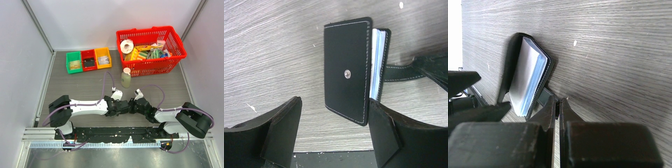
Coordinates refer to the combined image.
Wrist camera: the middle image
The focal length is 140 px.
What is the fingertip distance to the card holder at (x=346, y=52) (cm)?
5.7
